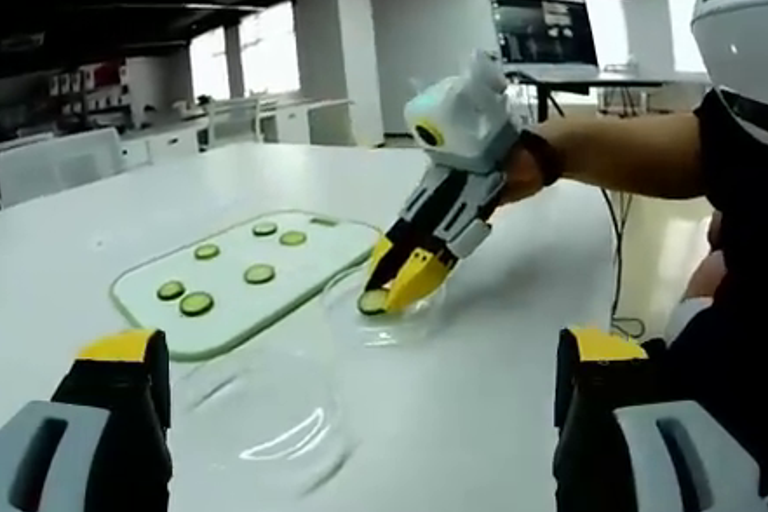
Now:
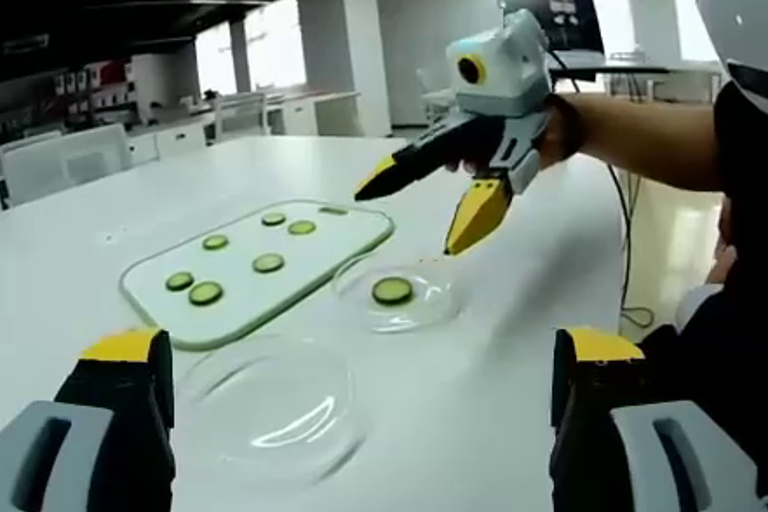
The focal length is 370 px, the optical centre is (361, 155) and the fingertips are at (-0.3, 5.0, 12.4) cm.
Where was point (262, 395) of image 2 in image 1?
[252, 407]
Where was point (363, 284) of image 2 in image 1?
[352, 298]
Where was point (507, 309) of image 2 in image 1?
[496, 324]
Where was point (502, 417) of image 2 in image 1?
[490, 430]
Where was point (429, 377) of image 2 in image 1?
[418, 391]
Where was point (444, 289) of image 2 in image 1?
[433, 304]
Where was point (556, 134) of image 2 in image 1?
[532, 171]
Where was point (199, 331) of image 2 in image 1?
[190, 342]
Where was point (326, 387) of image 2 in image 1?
[316, 399]
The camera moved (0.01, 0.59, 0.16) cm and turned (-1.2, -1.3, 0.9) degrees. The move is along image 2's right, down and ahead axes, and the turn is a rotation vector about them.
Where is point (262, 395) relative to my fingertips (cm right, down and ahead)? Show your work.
Match in image 1: (252, 407)
Lens distortion: too large to triangulate
Depth by eye: about 18.7 cm
Right of the camera: about -6.1 cm
Down from the camera: about 14.8 cm
Offset = (right, down, depth) - fingertips = (-6.1, 14.8, 18.7) - (-0.3, 5.0, 12.4) = (-5.8, 9.8, 6.3) cm
Is that point where the fingertips would close? no
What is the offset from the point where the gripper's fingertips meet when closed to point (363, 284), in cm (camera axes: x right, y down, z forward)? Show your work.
Match in image 1: (352, 298)
Lens distortion: small
With the camera's turn undone = (352, 298) rotated by (1.2, 1.3, -0.9) degrees = (363, 289)
Parallax in y = 289 - 284 = 5 px, too small to triangulate
Depth by eye: about 31.2 cm
Right of the camera: about 0.2 cm
Down from the camera: about 11.4 cm
Offset = (right, down, depth) - fingertips = (0.2, 11.4, 31.2) - (-0.3, 5.0, 12.4) = (0.5, 6.4, 18.8) cm
Is that point where the fingertips would close? no
